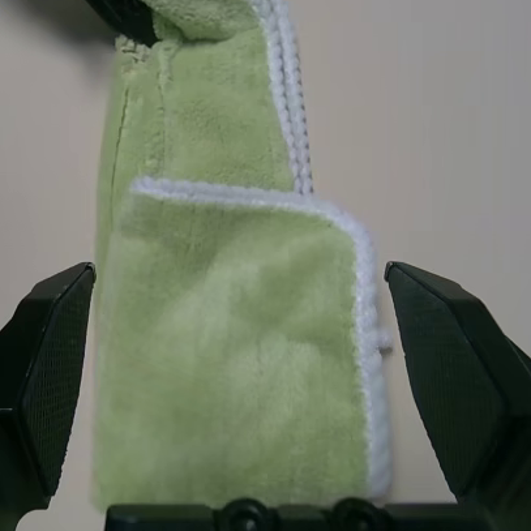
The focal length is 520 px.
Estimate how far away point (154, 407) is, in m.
0.248
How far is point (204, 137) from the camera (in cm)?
27.6
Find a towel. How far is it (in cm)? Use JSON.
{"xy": [240, 385], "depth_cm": 24.1}
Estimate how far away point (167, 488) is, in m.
0.238
